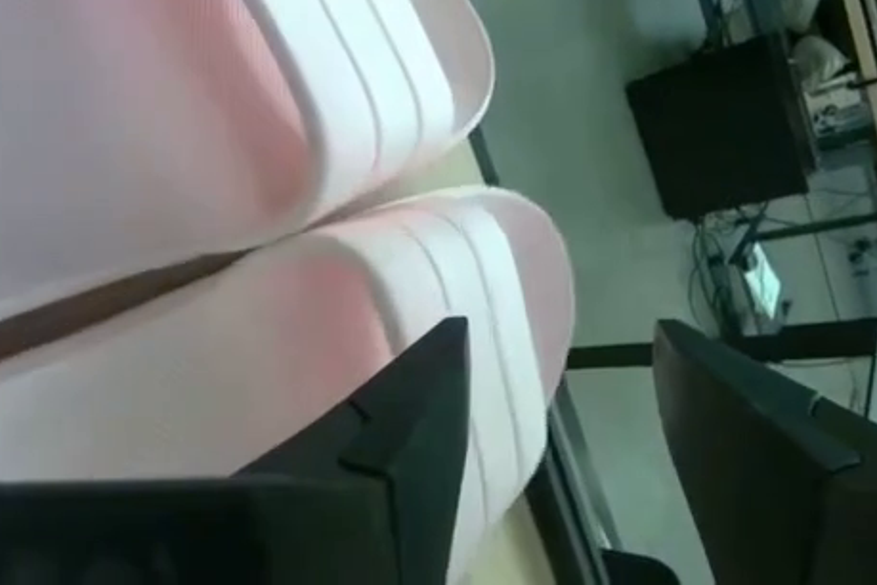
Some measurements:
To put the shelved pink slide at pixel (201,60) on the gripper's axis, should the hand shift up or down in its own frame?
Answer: up
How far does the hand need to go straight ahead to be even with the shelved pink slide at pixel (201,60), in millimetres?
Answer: approximately 65 mm
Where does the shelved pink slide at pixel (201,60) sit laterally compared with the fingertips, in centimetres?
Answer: left 9.0 cm
